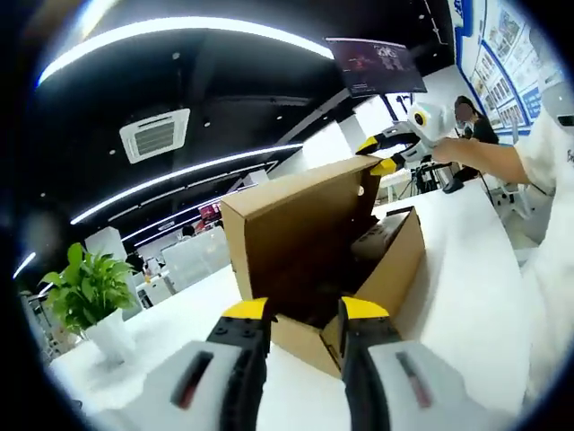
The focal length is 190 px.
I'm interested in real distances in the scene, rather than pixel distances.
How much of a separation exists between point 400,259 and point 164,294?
306.5 cm

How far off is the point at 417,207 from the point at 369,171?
37.0cm

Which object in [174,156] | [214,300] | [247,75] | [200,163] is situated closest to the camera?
[214,300]

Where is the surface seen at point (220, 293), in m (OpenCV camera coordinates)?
(-0.285, 0.265, 0.585)

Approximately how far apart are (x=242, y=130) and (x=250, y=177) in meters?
1.871

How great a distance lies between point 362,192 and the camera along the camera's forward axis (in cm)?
35.9

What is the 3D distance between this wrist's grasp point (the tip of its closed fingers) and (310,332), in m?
0.046

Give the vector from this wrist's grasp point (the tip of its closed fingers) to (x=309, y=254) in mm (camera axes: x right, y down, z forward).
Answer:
(17, 9, 179)

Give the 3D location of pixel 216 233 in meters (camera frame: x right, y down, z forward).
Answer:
(-0.548, 0.103, 1.138)

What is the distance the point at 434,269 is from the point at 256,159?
5261 mm

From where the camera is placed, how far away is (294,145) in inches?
203.82

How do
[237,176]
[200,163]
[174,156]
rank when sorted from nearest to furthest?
[174,156] → [200,163] → [237,176]

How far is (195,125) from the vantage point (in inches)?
93.76

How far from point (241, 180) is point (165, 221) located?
272.0cm

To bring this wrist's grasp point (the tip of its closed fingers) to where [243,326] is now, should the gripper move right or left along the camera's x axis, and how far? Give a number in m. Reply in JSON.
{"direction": "left", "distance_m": 0.025}

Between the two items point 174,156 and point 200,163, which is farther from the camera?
point 200,163

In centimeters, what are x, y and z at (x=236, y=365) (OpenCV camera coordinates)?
(-2.3, 5.2, 4.8)

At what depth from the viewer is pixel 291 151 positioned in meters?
5.325

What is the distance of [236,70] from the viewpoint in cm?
177.5

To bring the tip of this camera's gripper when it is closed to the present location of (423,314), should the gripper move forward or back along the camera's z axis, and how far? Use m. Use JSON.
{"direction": "forward", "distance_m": 0.051}

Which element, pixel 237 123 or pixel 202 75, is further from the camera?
pixel 237 123

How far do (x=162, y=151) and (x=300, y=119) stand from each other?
10.742 ft

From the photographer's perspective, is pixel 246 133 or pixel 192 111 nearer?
pixel 192 111

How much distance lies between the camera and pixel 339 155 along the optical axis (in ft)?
16.519

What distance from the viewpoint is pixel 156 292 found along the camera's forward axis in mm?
2029

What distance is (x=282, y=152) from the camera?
17.119 ft

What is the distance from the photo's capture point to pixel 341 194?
313mm
